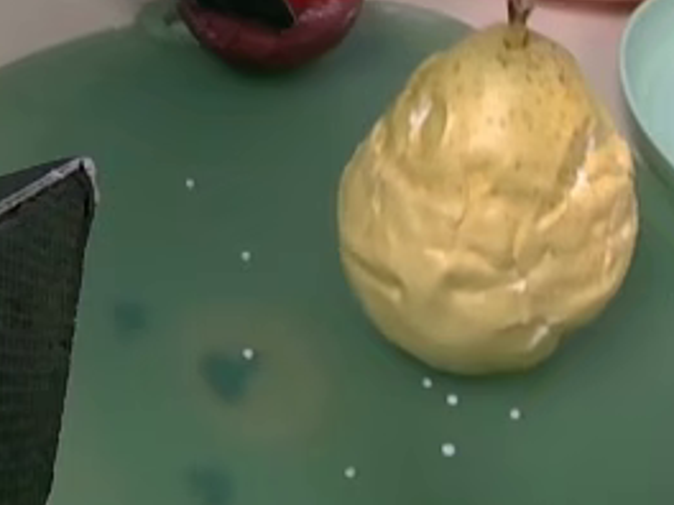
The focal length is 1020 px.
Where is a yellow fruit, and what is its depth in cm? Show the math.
Position in the image: (488, 207)
Endpoints: (359, 297), (613, 122)
Apparent span = √((613 - 359)² + (297 - 122)²) = 308 px
Actual span ≈ 7.0 cm
Distance = focal length · actual span / apparent span = 1020 · 7.0 / 308 = 23.2 cm
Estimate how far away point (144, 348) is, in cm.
25.3
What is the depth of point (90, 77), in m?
0.34
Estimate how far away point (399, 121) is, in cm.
23.0
